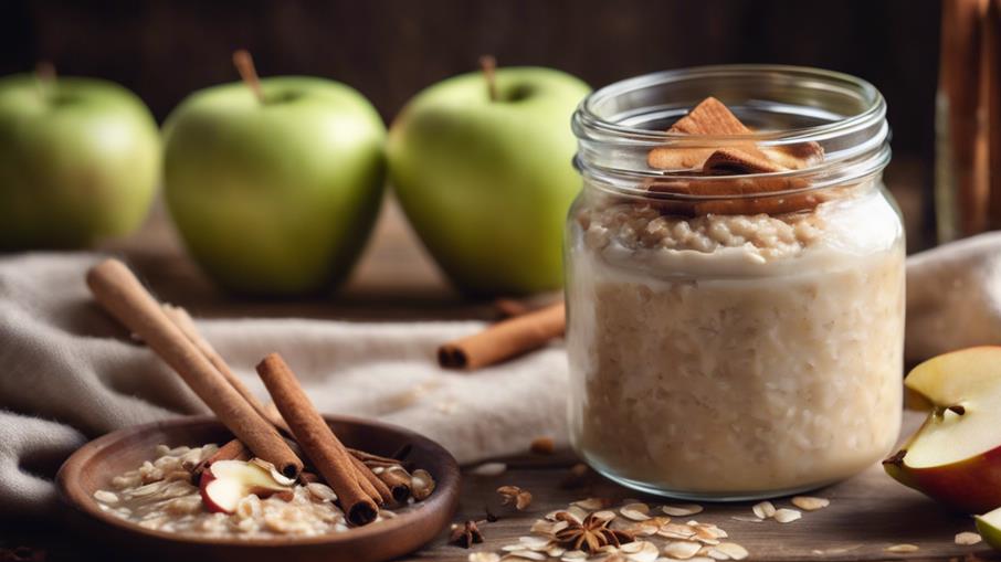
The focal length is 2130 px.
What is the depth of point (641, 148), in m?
0.562
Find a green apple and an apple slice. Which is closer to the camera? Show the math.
Green apple: pixel (492, 177), depth ~ 74.7 cm
Apple slice: pixel (988, 426), depth ~ 55.3 cm
Depths: 55.3 < 74.7
Answer: apple slice
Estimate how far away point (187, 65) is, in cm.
91.3
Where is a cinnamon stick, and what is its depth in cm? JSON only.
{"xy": [187, 361], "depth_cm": 60.6}
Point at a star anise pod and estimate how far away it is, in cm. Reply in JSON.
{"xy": [589, 533], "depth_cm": 54.8}
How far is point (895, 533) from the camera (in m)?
0.553
